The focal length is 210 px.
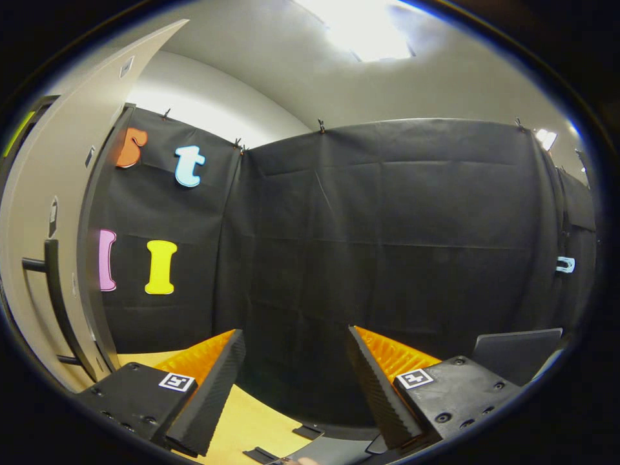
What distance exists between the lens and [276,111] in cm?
194.9

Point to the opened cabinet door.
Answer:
[54, 213]

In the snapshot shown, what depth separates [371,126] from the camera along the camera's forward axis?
89.1 centimetres

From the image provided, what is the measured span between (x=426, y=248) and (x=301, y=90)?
2323 millimetres

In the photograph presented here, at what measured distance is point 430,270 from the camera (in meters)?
0.670

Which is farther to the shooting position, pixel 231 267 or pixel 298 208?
pixel 231 267

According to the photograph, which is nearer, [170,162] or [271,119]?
[170,162]

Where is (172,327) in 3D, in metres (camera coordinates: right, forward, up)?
(-0.760, 0.855, -0.604)

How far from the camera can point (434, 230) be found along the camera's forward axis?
69.1cm

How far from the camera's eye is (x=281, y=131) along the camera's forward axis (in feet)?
6.461

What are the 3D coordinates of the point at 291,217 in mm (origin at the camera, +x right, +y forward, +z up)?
(-90, 1015, 82)

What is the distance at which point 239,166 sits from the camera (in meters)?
1.321

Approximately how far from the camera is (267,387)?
857mm

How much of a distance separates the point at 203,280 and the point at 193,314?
0.245 m

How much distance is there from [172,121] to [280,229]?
3.285 feet

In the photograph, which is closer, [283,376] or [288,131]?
[283,376]

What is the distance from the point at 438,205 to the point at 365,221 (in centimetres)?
31.8

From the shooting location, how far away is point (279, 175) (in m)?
1.115
